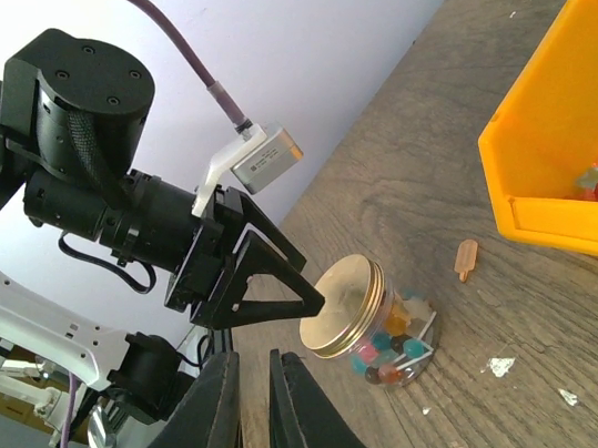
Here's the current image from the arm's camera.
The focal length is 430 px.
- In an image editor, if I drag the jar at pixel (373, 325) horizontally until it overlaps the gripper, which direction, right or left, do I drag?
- Left.
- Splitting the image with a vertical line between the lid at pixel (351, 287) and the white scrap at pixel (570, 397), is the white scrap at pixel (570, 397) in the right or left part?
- Right.
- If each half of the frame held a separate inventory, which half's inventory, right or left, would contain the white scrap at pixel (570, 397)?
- Right.
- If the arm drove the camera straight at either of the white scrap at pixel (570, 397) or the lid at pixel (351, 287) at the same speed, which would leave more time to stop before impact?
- The lid.
